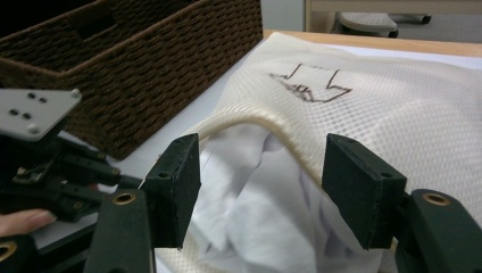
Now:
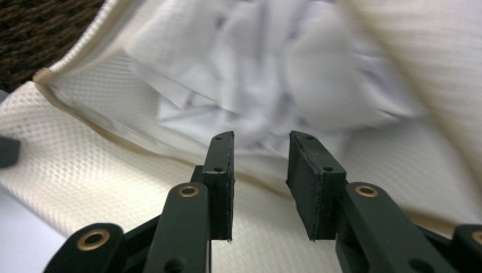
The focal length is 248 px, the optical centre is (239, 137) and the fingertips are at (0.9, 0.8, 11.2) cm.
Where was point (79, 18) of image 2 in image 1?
[160, 107]
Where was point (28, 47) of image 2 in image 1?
[126, 124]
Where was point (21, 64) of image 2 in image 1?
[120, 135]
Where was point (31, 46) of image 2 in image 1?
[127, 123]
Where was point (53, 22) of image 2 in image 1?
[142, 106]
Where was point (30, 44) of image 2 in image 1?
[126, 122]
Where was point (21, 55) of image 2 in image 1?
[120, 129]
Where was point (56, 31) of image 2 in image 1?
[142, 112]
